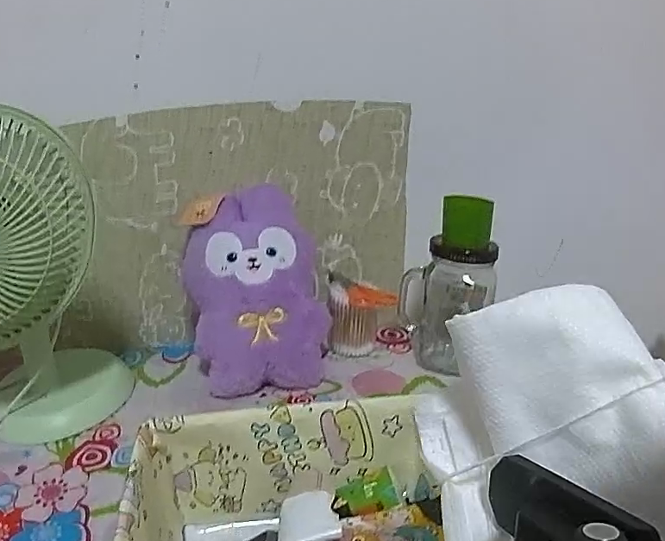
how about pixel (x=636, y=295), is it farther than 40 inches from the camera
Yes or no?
no

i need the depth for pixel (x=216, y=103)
Pixel (x=216, y=103) sits about 56.8 centimetres away.

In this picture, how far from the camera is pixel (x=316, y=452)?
The depth is 33.0 centimetres.

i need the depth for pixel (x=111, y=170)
About 56.5 centimetres.

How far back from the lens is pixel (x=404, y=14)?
Maybe 57.1 centimetres.

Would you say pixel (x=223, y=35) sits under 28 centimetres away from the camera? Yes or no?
no

